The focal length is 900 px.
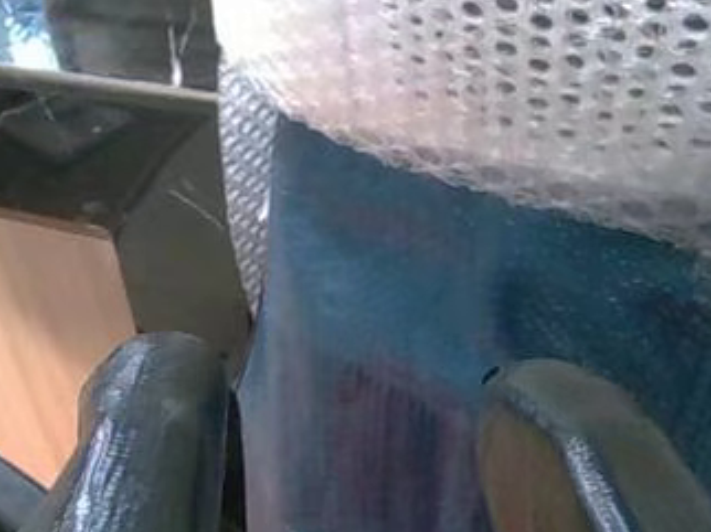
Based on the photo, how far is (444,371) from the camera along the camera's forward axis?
281 mm

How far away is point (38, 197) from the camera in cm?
47.8

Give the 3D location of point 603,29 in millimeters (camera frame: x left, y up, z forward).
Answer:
(-48, 46, 182)

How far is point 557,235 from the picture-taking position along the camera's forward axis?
0.231 meters

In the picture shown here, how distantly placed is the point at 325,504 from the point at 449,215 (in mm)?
165

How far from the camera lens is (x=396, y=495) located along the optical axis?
1.075ft

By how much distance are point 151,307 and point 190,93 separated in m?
0.155

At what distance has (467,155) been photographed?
221 mm

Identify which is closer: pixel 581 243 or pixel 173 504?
pixel 173 504

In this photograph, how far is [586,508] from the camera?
2.83 inches

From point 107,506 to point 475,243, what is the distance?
0.626 feet

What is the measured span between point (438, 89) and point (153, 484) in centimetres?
15.9

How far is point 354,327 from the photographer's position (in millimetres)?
296

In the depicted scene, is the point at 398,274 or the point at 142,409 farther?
the point at 398,274

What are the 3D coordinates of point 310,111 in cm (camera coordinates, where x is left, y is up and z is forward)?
(1.2, 4.1, 23.7)

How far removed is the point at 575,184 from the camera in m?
0.214

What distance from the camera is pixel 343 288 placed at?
11.43 inches

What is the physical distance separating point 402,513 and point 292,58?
0.593 feet

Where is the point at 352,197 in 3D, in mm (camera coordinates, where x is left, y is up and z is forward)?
(2, 20, 263)

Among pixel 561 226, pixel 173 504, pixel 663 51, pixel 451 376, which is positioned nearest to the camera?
pixel 173 504

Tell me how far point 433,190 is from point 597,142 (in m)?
0.051

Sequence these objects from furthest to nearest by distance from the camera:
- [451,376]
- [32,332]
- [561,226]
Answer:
1. [32,332]
2. [451,376]
3. [561,226]

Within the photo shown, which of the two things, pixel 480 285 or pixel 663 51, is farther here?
pixel 480 285
